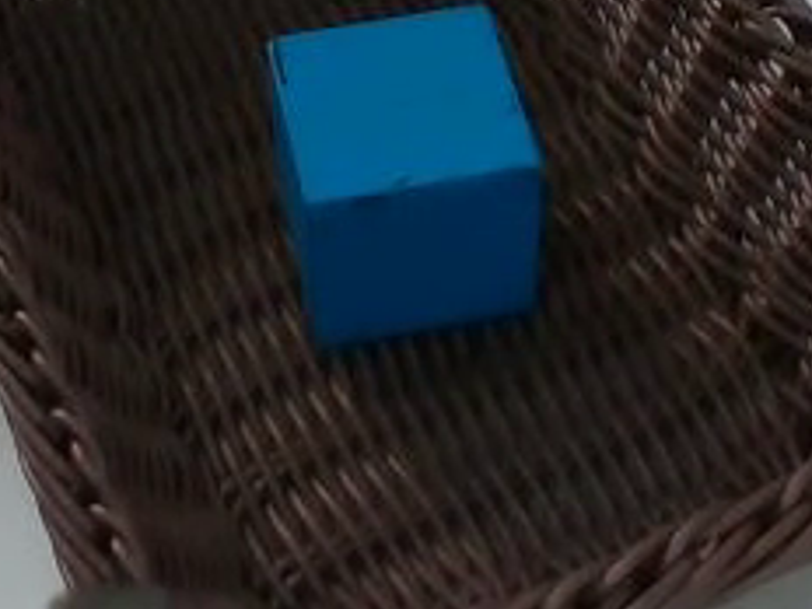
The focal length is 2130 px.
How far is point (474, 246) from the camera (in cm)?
45.5
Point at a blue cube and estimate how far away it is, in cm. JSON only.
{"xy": [407, 152], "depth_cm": 44.4}
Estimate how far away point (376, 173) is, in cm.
44.1
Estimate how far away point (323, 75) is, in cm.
46.2
